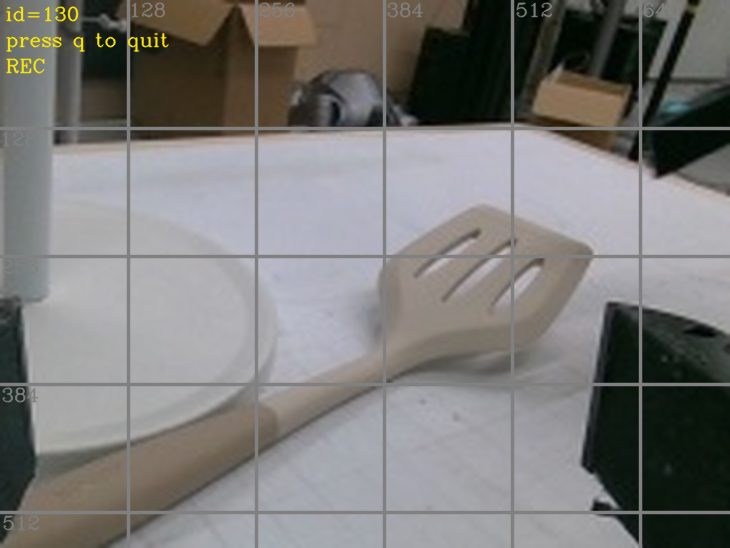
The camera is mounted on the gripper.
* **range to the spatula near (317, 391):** 0.28 meters
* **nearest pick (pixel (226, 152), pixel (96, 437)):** Pixel (96, 437)
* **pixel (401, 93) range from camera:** 3.50 meters
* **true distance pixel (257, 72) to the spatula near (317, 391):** 2.13 meters
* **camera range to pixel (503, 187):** 0.59 meters
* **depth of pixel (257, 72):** 2.29 meters
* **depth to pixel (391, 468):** 0.26 meters
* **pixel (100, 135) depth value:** 2.48 meters
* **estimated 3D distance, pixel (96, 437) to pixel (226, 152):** 0.35 meters
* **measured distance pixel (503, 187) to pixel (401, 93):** 3.01 meters
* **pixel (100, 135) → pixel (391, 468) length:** 2.46 meters
